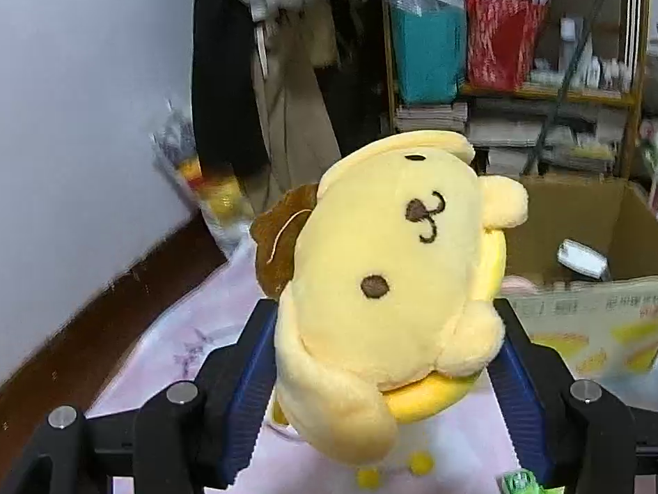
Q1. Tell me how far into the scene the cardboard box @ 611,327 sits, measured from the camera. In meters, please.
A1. About 0.261 meters

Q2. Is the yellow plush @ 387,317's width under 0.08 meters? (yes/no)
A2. Yes

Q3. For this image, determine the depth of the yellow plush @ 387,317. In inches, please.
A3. About 3.7 inches

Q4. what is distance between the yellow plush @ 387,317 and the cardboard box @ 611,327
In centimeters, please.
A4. About 23.9 centimeters

